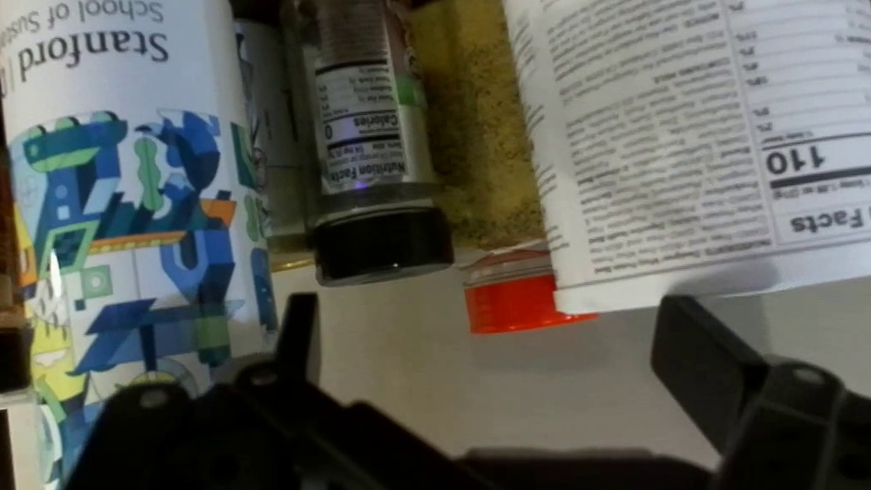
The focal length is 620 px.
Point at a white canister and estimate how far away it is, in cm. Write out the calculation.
Position in the image: (144, 263)
Opposite edges: (17, 229), (257, 201)
Apparent size = √((257 − 17)² + (229 − 201)²) = 242 px
Real size ≈ 7.1 cm
Depth = focal length × real size ÷ apparent size = 620 × 7.1 ÷ 242 = 18.2 cm
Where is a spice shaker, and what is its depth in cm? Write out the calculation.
Position in the image: (381, 237)
Opposite edges: (309, 132), (424, 114)
Apparent size = √((424 − 309)² + (132 − 114)²) = 116 px
Real size ≈ 4.5 cm
Depth = focal length × real size ÷ apparent size = 620 × 4.5 ÷ 116 = 24.1 cm
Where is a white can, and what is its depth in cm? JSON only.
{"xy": [722, 163], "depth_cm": 15.7}
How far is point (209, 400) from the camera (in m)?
0.12
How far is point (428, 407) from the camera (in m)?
0.46
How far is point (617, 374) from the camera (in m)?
0.43
